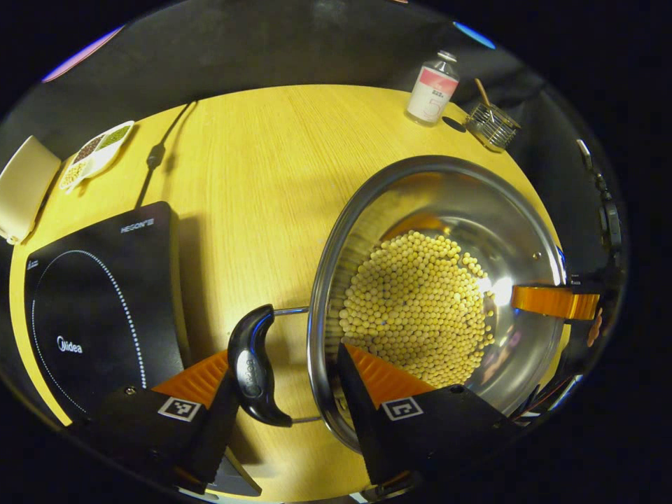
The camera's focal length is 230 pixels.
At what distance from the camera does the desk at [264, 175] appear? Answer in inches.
It's roughly 8.7 in from the lens.

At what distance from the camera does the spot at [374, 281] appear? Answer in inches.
It's roughly 7.6 in from the lens.

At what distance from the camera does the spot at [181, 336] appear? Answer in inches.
It's roughly 4.2 in from the lens.

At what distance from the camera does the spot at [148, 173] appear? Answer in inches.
It's roughly 7.6 in from the lens.

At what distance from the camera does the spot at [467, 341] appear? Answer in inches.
It's roughly 7.4 in from the lens.

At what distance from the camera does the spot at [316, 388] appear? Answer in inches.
It's roughly 4.1 in from the lens.

